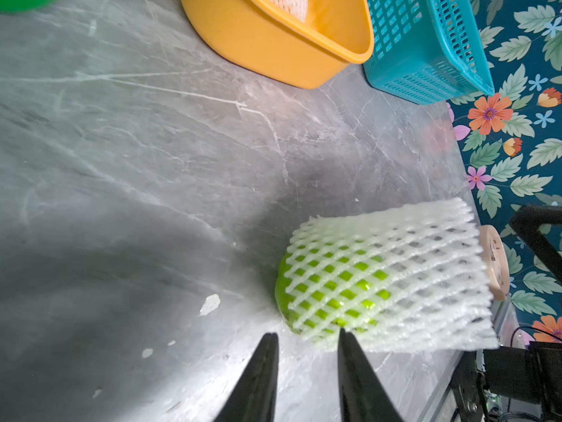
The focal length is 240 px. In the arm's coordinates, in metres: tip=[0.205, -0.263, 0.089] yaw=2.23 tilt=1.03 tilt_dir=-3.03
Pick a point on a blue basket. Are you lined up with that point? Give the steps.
Blue basket: at (427, 64)
Going straight down, the gripper lands at: (312, 344)
Gap right in the image ≈ 0.169 m
Gap up in the image ≈ 0.260 m
Image right, in the arm's axes = (cos(yaw), sin(yaw)) = (cos(2.23), sin(2.23)) = (-0.612, 0.790)
Image up, in the arm's axes = (-sin(yaw), cos(yaw)) = (-0.790, -0.612)
Move = gap right × image right + gap up × image up = 0.169 × (-0.612, 0.790) + 0.260 × (-0.790, -0.612) = (-0.309, -0.026) m
Target = tip + move = (0.205, -0.263) + (-0.309, -0.026) = (-0.104, -0.289) m
Length of the move = √((-0.309)² + (-0.026)²) = 0.310 m
Lined up (within 0.02 m)? 0.310 ≥ 0.02, so no
